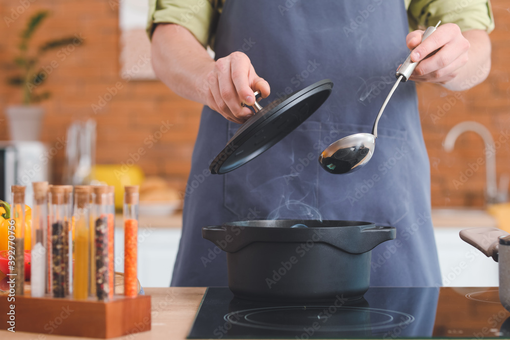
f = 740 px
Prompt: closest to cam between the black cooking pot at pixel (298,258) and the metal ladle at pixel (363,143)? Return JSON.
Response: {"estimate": "black cooking pot"}

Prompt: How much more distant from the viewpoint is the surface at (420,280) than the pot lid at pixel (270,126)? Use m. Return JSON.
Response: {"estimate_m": 0.25}

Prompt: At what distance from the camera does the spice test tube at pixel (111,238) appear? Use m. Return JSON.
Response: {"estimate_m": 0.95}

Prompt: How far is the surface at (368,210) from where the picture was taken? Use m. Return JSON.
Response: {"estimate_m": 1.42}

